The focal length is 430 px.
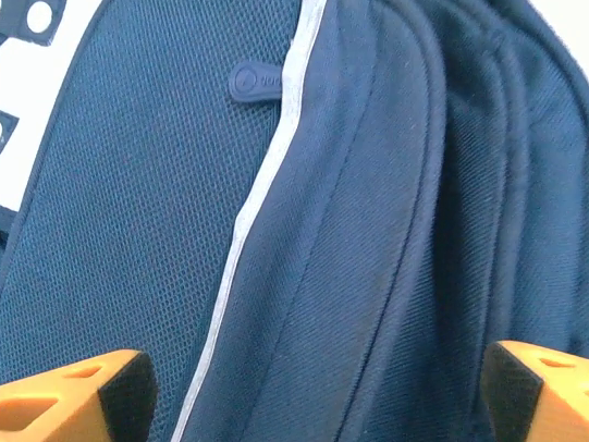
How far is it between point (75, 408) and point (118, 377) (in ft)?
0.040

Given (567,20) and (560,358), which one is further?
(567,20)

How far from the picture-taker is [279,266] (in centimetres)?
12.5

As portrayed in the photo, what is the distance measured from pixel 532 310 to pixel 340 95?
0.078 m

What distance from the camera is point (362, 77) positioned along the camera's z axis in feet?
0.400

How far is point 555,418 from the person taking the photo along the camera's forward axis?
65 mm

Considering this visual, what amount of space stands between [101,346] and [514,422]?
4.86 inches

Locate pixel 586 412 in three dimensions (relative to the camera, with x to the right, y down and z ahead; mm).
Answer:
(43, 28, 61)

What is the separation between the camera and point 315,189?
123 mm

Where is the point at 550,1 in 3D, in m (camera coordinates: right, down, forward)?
(0.133, -0.114, 0.212)

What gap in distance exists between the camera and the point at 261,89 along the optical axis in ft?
0.424

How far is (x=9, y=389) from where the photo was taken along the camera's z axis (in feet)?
0.247

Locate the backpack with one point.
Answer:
(131, 223)

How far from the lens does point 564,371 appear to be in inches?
2.85

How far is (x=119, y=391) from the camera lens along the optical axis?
0.081 meters

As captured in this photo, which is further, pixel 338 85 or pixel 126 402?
pixel 338 85

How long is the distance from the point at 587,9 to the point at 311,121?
0.182 m
